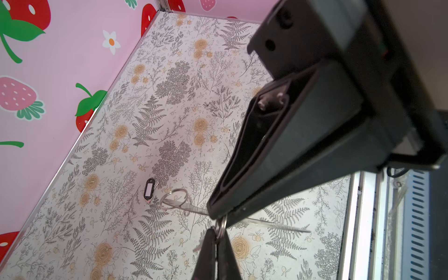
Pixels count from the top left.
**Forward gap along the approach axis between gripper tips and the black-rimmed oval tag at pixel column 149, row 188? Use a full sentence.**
In the pointing direction, the distance still to close between the jaws and the black-rimmed oval tag at pixel column 149, row 188 is 9.8 inches.

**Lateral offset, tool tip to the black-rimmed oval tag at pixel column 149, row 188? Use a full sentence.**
For the fingers to line up with the black-rimmed oval tag at pixel column 149, row 188, the hand should shift 6.6 inches to the left.

